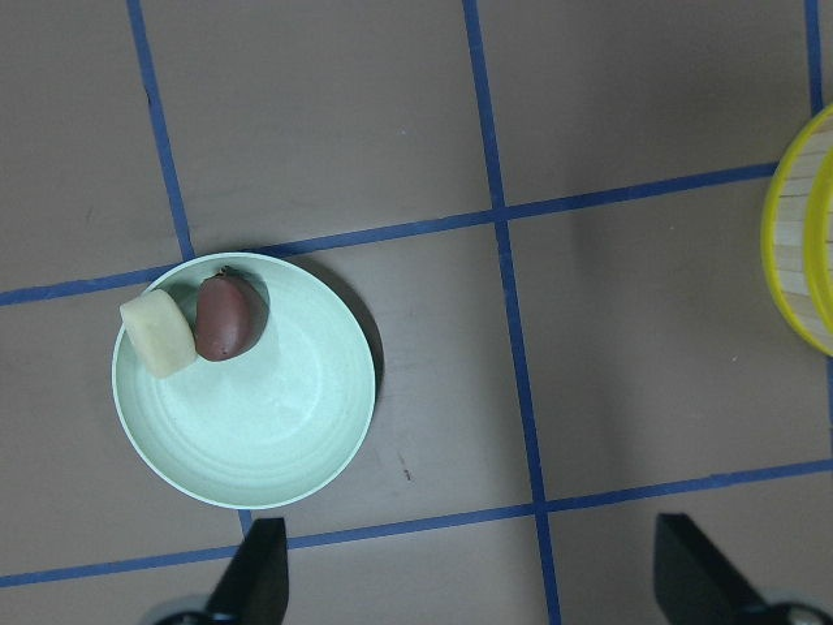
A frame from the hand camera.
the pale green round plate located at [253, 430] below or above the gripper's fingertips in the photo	Above
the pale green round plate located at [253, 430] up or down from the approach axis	Down
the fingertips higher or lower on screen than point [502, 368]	Lower
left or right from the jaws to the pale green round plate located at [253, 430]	Left
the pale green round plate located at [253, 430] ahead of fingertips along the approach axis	12.7 inches
